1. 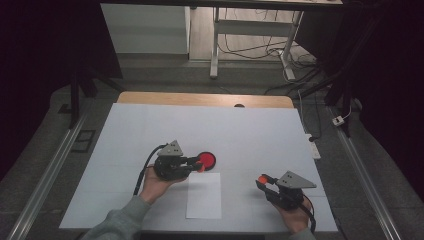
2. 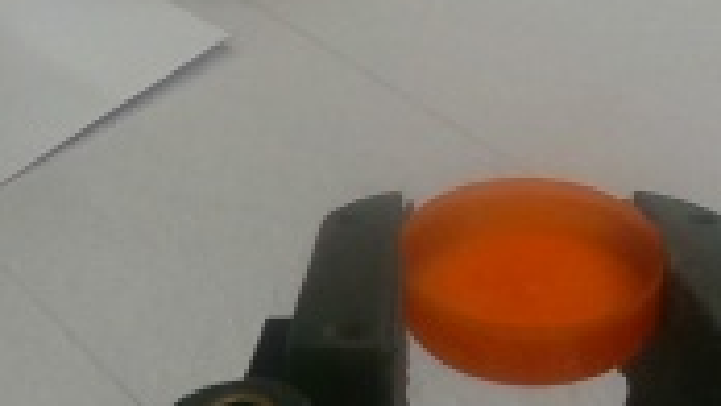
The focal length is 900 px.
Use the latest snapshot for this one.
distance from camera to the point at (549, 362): 2.9 inches
